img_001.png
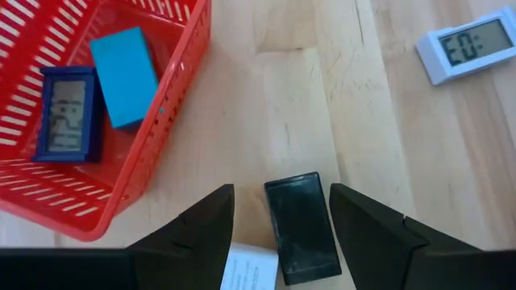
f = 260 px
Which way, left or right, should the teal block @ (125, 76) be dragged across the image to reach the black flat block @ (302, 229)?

Right.

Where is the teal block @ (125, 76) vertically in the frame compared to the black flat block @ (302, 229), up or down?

Up.

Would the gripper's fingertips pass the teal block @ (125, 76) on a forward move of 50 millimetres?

Nope.

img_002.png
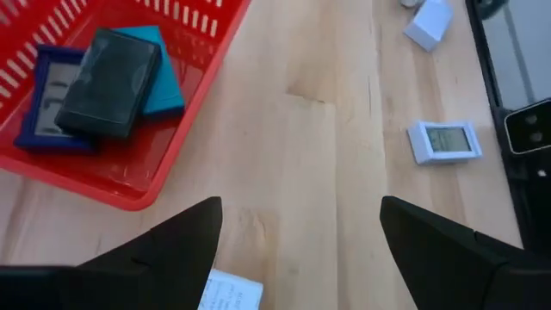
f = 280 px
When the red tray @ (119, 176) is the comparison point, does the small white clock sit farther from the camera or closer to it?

Farther.

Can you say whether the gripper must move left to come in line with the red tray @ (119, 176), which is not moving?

Yep.

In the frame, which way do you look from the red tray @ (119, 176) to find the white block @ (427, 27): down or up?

Up.

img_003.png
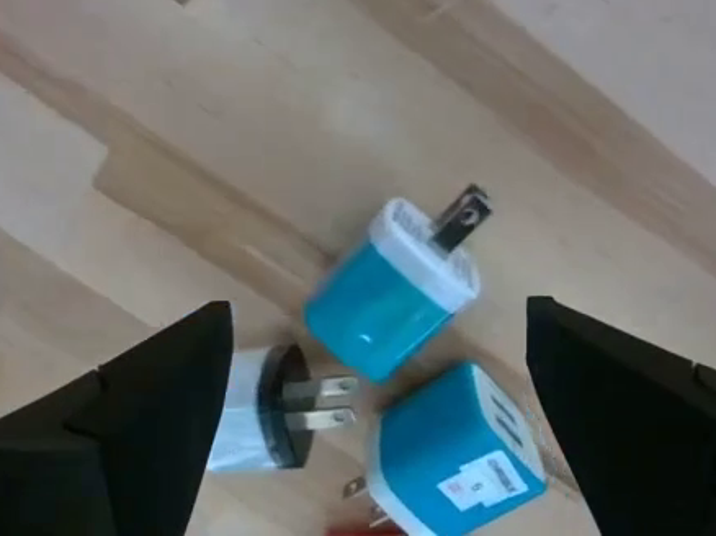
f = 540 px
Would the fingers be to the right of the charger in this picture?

Yep.

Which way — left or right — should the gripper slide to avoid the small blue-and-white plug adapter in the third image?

Left.

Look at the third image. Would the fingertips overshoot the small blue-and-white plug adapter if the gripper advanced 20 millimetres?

Yep.

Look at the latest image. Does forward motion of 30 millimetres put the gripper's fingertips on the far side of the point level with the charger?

Yep.

